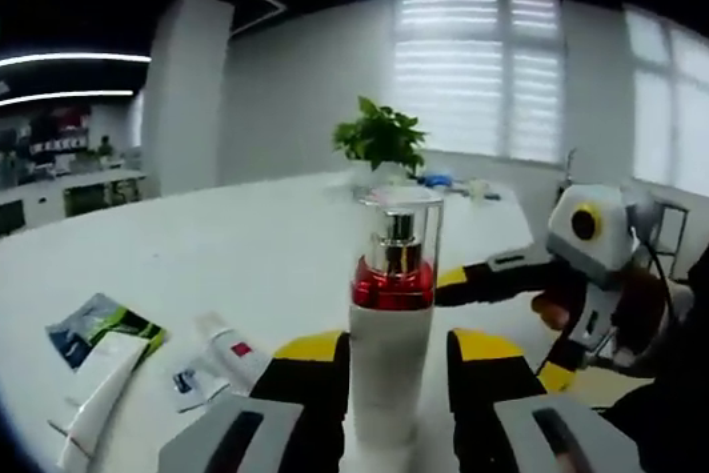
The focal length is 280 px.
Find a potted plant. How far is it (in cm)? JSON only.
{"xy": [381, 140], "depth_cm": 101.4}
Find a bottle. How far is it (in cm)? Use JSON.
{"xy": [393, 287], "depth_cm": 11.6}
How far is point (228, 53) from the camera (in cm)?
318.7
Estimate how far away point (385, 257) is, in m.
0.119
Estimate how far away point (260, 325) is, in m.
0.255
